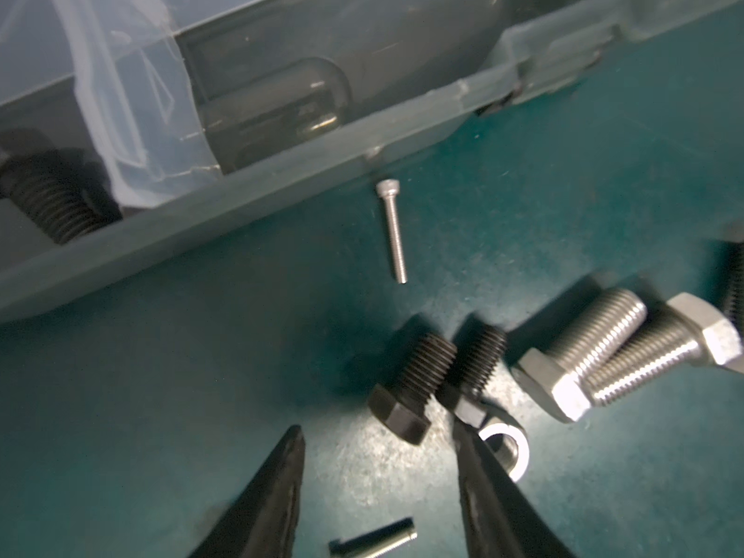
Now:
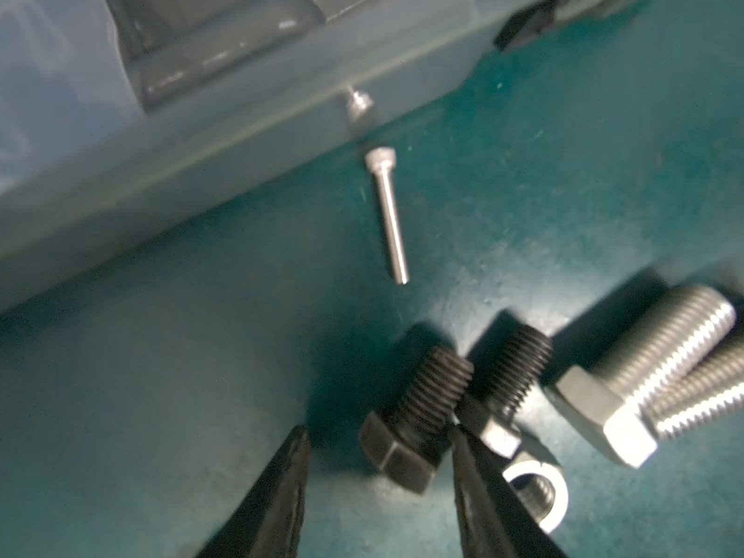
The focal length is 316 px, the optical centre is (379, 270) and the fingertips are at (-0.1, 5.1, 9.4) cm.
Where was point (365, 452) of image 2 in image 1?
[373, 413]
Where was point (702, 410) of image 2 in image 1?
[625, 383]
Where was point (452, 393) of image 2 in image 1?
[441, 367]
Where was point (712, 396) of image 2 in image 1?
[631, 372]
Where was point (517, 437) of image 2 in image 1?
[485, 409]
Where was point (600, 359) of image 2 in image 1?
[551, 343]
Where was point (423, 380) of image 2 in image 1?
[418, 358]
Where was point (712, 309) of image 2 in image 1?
[630, 306]
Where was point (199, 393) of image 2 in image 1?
[232, 370]
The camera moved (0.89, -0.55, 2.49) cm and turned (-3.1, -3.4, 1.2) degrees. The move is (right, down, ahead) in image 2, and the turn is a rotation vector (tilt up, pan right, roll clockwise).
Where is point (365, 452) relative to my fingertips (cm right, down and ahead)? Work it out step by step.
Same point in image 1: (373, 413)
Lens distortion: small
Without the rotation = (373, 413) rotated by (3.1, 3.4, -1.2) degrees = (394, 393)
Parallax in y = 393 - 452 = -59 px
Pixels from centre = 393 - 270 = 123 px
Depth = (focal length * move down - pixels from centre * move ahead) / parallax = (316 * (-0.55) - 123 * 2.49) / (-59) = (-173.8 - 306.27) / (-59) = -480.07 / (-59) = 8.1 cm
Right of the camera ≈ -0.3 cm
Down from the camera ≈ 4.4 cm
From the fingertips = (right, down, depth) - fingertips = (-0.3, 4.4, 8.1) - (-0.1, 5.1, 9.4) = (-0.2, -0.7, -1.3) cm
Would closing now pinch that exact spot? maybe
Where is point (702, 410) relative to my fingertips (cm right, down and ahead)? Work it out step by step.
Same point in image 1: (625, 383)
Lens distortion: small
Without the rotation = (625, 383) rotated by (3.1, 3.4, -1.2) degrees = (654, 364)
Parallax in x = 654 - 702 = -48 px
Pixels from centre = 654 - 379 = 275 px
Depth = (focal length * move right - pixels from centre * move ahead) / parallax = (316 * 0.89 - 275 * 2.49) / (-48) = (281.24 - 684.75) / (-48) = -403.51 / (-48) = 8.4 cm
Right of the camera ≈ 8.6 cm
Down from the camera ≈ 3.5 cm
From the fingertips = (right, down, depth) - fingertips = (8.6, 3.5, 8.4) - (-0.1, 5.1, 9.4) = (8.7, -1.6, -1.0) cm
Would closing now pinch that exact spot? no
